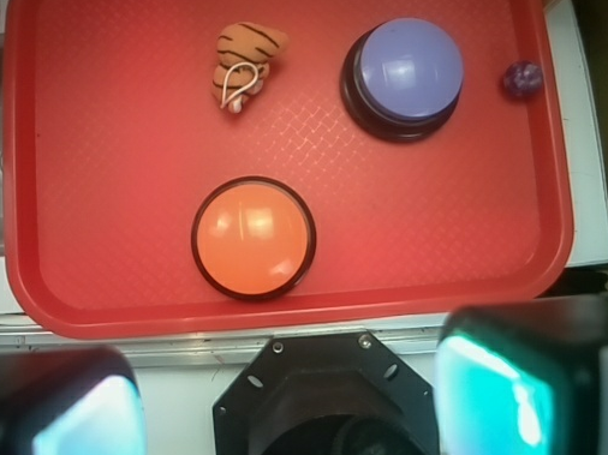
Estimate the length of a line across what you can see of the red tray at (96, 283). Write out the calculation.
Actual size ≈ 40.3 cm
Edges: (4, 142), (557, 113)
Apparent size = √((557 - 4)² + (142 - 113)²) = 554 px
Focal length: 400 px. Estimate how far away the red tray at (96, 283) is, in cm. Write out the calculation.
Distance = focal length · actual size / apparent size = 400 · 40.3 / 554 = 29.1 cm
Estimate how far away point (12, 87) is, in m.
0.27
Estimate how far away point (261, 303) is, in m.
0.28
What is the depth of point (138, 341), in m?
0.28
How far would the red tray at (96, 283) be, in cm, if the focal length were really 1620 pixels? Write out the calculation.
Distance = focal length · actual size / apparent size = 1620 · 40.3 / 554 = 117.8 cm
